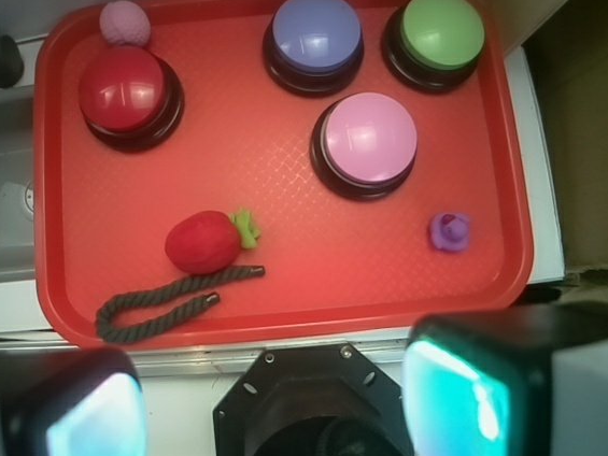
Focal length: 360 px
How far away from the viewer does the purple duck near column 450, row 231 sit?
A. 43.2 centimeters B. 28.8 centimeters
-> B
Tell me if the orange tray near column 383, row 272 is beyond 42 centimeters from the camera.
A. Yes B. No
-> B
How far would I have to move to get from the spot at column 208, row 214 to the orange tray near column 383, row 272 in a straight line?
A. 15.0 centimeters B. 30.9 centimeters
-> A
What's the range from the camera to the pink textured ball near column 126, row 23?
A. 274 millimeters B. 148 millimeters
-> A
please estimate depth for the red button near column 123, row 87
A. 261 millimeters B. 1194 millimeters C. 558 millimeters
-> A
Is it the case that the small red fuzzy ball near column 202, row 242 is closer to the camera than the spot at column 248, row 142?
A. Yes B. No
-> A
